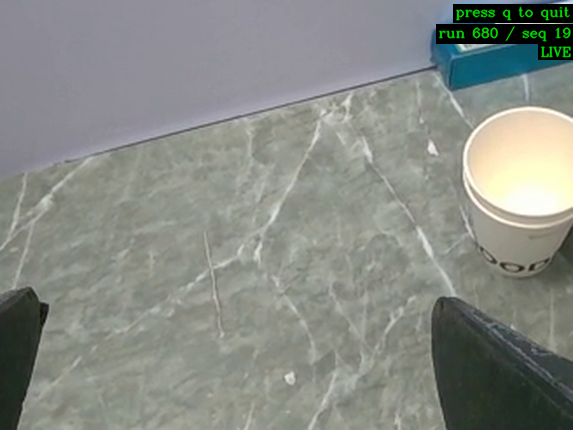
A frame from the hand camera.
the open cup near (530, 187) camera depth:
46.9 cm
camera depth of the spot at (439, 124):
65.6 cm
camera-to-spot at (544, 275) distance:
56.3 cm
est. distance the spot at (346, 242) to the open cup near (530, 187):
17.6 cm
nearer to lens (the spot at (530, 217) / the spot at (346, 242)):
the spot at (530, 217)
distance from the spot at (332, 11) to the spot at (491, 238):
25.1 cm
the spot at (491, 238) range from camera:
51.4 cm
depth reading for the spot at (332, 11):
61.8 cm
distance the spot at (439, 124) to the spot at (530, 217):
22.1 cm
